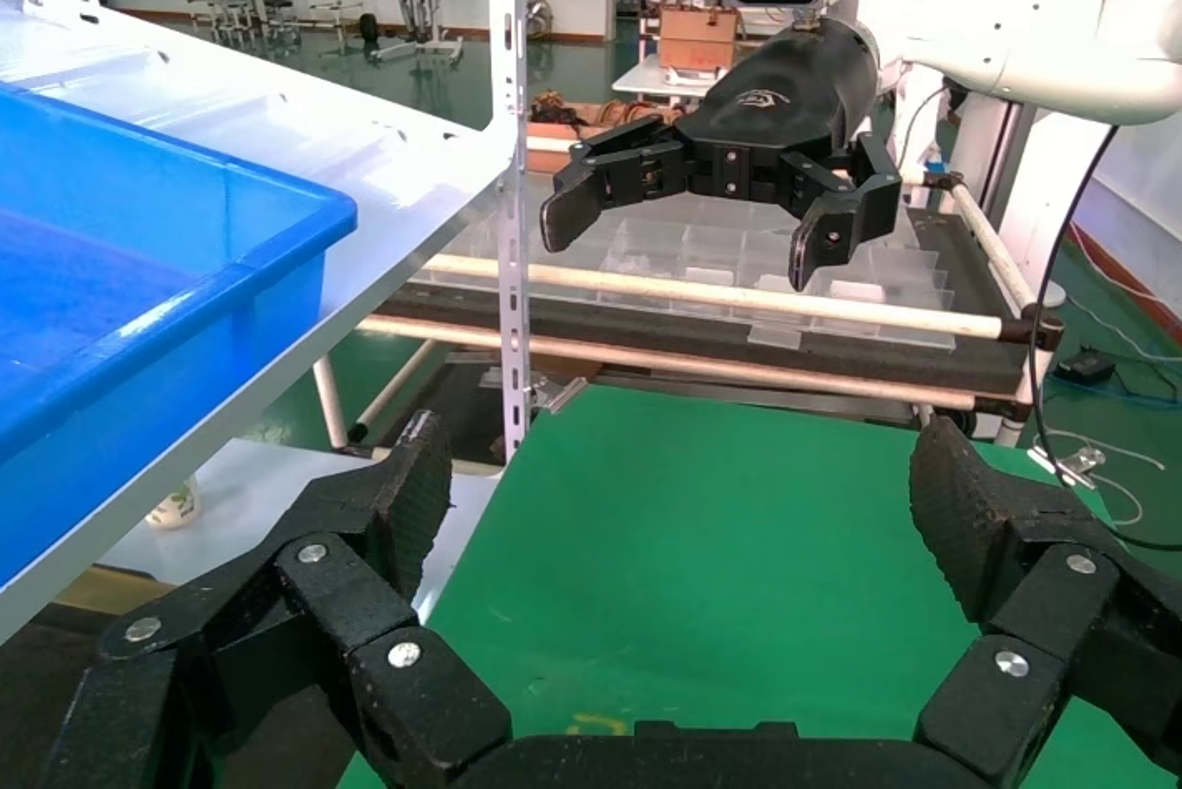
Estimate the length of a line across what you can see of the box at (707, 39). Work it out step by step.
Real size ≈ 35.4 cm
Edges: (661, 38), (734, 41)
Apparent size = √((734 − 661)² + (41 − 38)²) = 73 px
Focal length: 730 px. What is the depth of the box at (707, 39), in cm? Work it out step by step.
Depth = focal length × real size / apparent size = 730 × 35.4 / 73 = 354.0 cm
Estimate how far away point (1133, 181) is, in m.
3.069
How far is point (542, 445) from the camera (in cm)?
72.5
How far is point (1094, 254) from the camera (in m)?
3.291
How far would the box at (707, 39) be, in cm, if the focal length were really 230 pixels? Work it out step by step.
Depth = focal length × real size / apparent size = 230 × 35.4 / 73 = 111.5 cm
